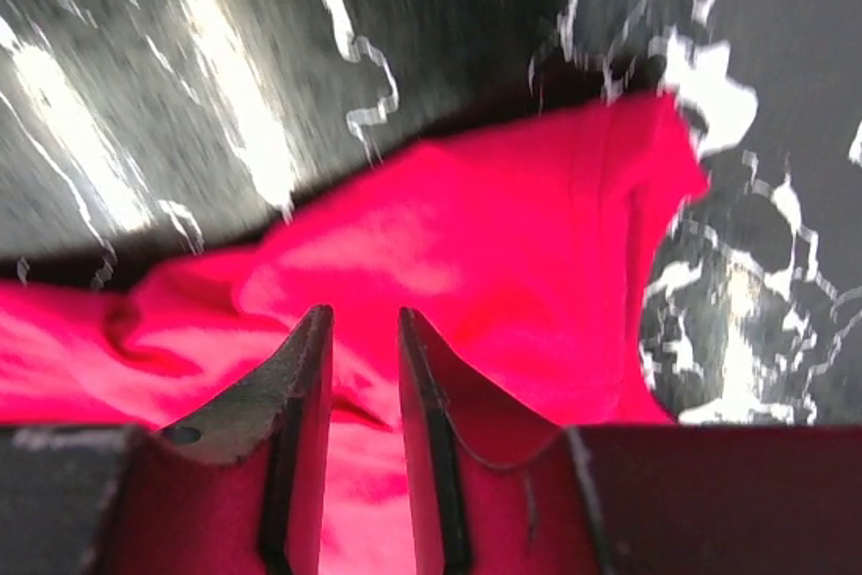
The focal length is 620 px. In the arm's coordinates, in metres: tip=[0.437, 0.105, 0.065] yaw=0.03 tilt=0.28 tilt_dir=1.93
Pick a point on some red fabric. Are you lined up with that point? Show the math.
Red fabric: at (518, 231)
Going straight down, the gripper lands at: (376, 233)
Error right in the picture ≈ 0.040 m
Error up in the picture ≈ 0.006 m
Picture right, in the arm's axes = (cos(yaw), sin(yaw)) = (cos(0.03), sin(0.03)) = (1.000, 0.030)
Picture up, in the arm's axes = (-sin(yaw), cos(yaw)) = (-0.030, 1.000)
Move = error right · picture right + error up · picture up = 0.040 · (1.000, 0.030) + 0.006 · (-0.030, 1.000) = (0.040, 0.007) m
Goal = tip + move = (0.437, 0.105) + (0.040, 0.007) = (0.477, 0.112) m
Length of the move = √(0.040² + 0.007²) = 0.041 m
Lined up (within 0.02 m)? 0.041 ≥ 0.02, so no
